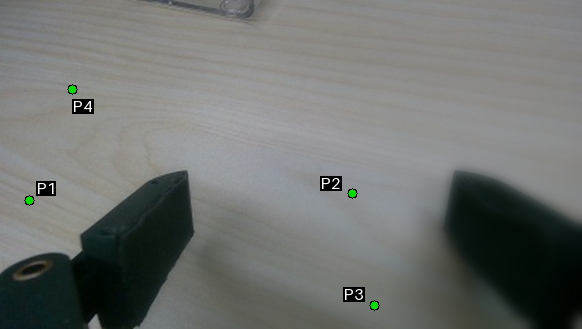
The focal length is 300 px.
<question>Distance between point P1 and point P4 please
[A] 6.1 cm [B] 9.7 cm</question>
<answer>[A] 6.1 cm</answer>
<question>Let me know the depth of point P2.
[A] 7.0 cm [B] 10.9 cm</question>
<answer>[B] 10.9 cm</answer>
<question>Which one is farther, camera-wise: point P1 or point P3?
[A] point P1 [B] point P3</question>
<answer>[A] point P1</answer>
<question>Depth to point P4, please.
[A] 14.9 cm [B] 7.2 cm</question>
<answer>[A] 14.9 cm</answer>
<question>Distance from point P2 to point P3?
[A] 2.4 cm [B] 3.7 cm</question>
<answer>[B] 3.7 cm</answer>
